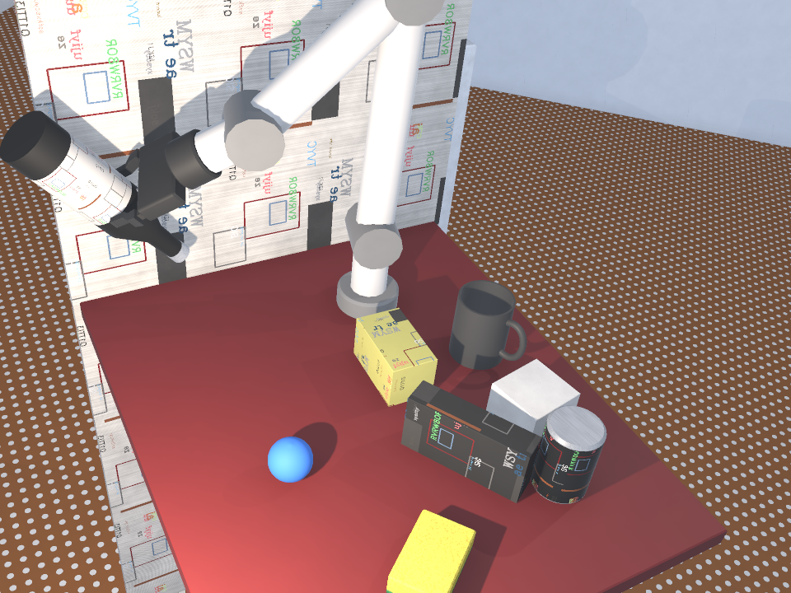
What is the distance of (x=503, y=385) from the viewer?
1132mm

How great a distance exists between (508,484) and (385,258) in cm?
38.4

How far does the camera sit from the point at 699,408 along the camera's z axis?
8.130ft

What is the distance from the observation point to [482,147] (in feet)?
11.783

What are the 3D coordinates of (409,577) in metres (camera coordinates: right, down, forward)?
(0.015, 0.312, 0.939)

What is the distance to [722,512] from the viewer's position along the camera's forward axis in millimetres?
2187

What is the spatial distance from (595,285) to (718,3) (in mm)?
1528

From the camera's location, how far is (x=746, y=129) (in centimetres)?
386.1

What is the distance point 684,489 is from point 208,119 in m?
0.829

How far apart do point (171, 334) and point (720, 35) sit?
3.177 m

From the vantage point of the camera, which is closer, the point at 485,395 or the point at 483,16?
the point at 485,395

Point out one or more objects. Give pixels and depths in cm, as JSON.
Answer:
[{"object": "box", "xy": [393, 355], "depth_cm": 116.4}, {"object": "sponge", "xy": [432, 556], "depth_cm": 96.3}]

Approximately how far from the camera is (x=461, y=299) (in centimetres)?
121.7

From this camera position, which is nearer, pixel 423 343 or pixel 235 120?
pixel 235 120

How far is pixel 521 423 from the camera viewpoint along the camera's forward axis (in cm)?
111.4

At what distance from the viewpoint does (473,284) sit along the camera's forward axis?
1254mm

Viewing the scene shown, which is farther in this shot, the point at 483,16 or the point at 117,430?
the point at 483,16

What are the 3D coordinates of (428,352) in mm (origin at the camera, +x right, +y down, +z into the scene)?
(45, 78, 1174)
